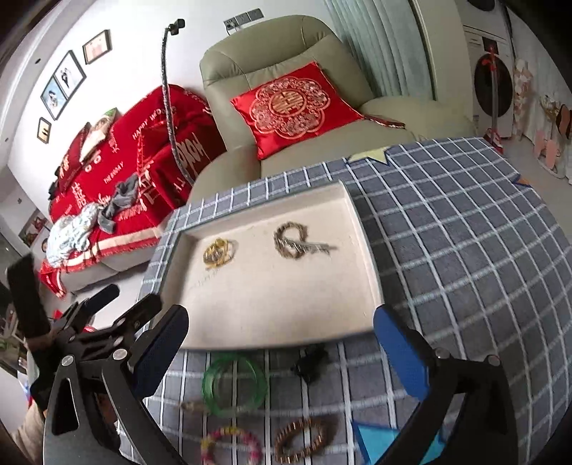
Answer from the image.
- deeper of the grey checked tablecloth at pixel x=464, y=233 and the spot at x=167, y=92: the spot at x=167, y=92
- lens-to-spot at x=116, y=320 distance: 130 millimetres
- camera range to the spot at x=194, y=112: 1140 millimetres
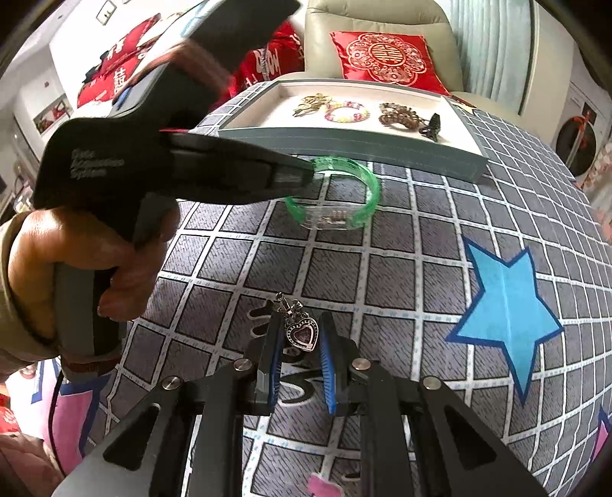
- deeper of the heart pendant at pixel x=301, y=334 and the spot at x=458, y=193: the spot at x=458, y=193
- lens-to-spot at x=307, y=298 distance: 143 millimetres
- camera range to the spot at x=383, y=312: 132 millimetres
